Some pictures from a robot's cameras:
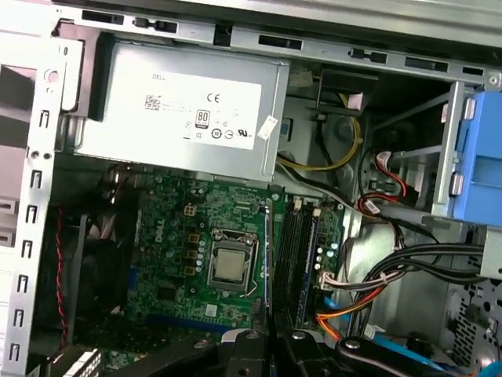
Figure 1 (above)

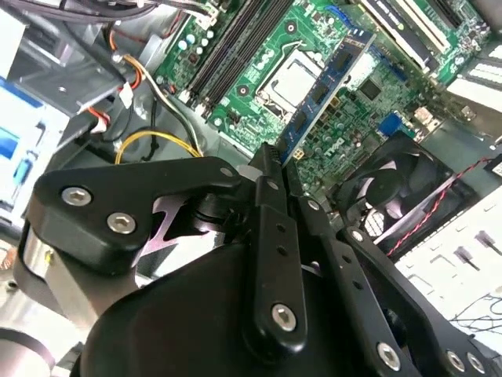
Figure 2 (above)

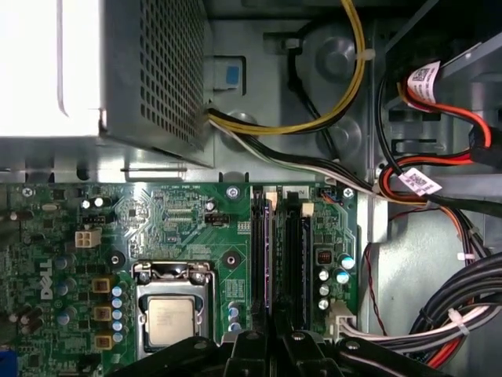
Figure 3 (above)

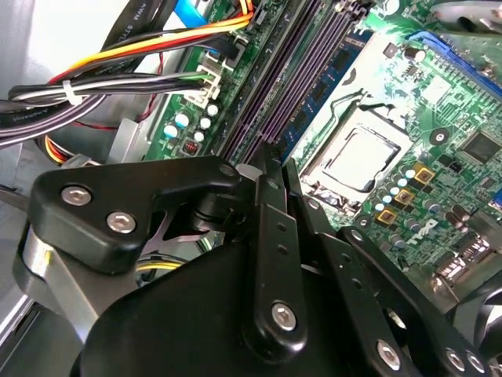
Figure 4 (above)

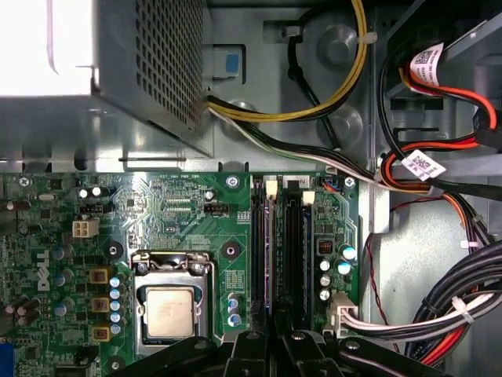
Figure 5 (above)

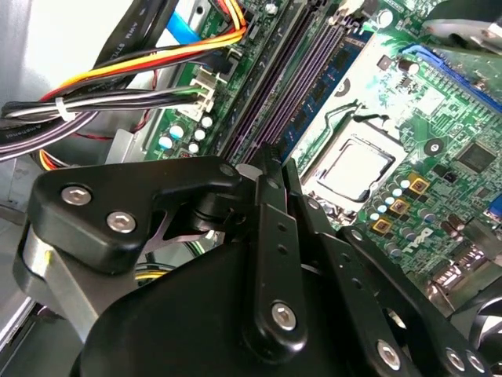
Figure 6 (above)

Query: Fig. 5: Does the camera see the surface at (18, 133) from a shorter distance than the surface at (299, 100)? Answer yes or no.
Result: yes
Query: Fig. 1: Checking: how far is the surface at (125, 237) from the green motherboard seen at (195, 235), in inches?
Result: 3.2 inches
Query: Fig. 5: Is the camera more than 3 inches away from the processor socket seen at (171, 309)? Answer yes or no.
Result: yes
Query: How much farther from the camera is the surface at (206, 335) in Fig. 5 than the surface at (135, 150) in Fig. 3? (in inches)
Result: 4.4 inches
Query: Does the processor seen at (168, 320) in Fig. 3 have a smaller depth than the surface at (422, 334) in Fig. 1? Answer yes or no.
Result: yes
